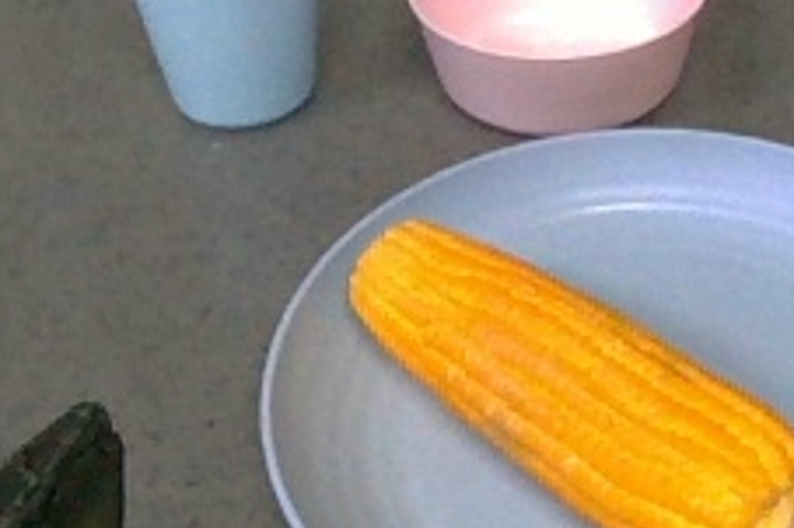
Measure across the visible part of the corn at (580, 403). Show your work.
Physical size ≈ 5.0 cm
Opposite edges: (533, 476), (635, 321)
Size in the image = sqrt((635 - 533)^2 + (476 - 321)^2) = 186 px
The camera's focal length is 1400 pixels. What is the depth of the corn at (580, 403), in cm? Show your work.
Distance from the camera = focal length * physical size / size in the image = 1400 * 5.0 / 186 = 37.6 cm
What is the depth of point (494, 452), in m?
0.404
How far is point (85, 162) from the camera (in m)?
0.545
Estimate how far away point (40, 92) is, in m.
0.590
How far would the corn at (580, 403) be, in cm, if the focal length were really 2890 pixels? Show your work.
Distance from the camera = focal length * physical size / size in the image = 2890 * 5.0 / 186 = 77.7 cm
